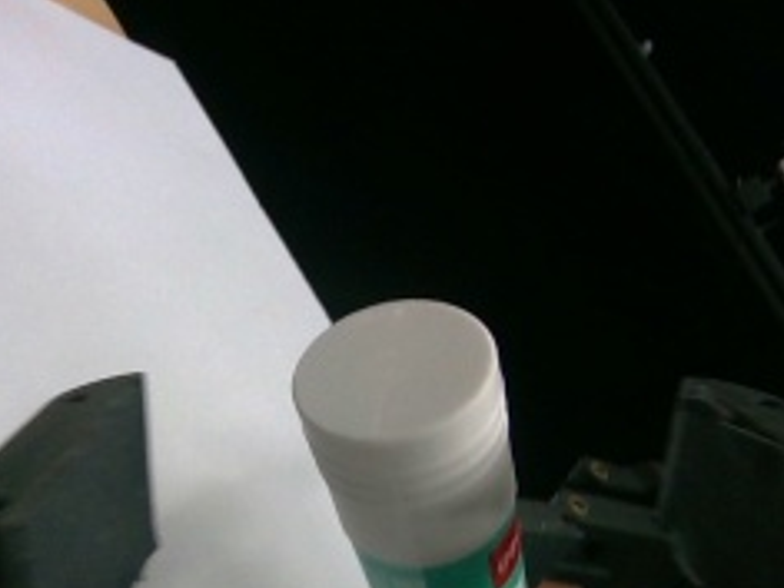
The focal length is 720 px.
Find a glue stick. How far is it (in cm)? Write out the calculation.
Location: (396, 380)
Endpoints: (343, 527), (509, 458)
Apparent size = √((509 - 343)² + (527 - 458)²) = 180 px
True size ≈ 2.3 cm
Depth = focal length · true size / apparent size = 720 · 2.3 / 180 = 9.2 cm
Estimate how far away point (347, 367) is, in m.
0.090
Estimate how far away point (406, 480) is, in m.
0.085
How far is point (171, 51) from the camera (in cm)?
123.7
